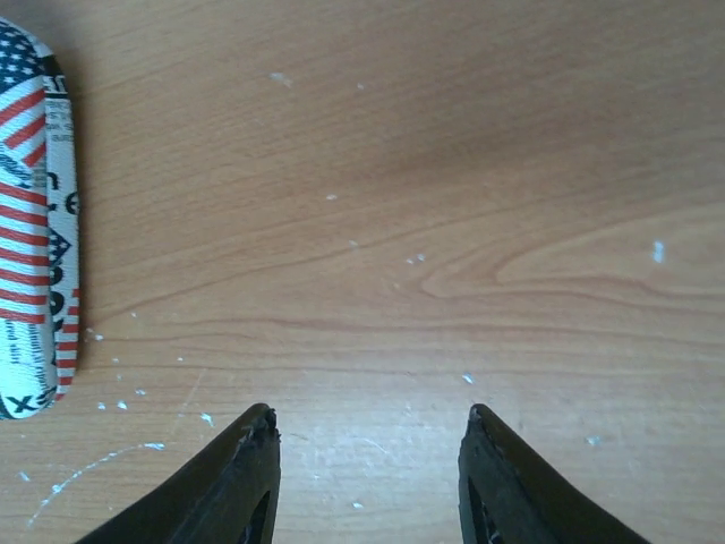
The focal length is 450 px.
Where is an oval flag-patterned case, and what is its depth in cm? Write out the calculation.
Location: (39, 193)
Endpoints: (39, 42), (39, 410)
Apparent size = 410 - 42 = 368 px
Real size: about 15.0 cm
Depth = focal length * real size / apparent size = 450 * 15.0 / 368 = 18.3 cm
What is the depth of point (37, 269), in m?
0.174
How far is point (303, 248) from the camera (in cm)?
17.0
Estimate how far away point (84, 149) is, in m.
0.186
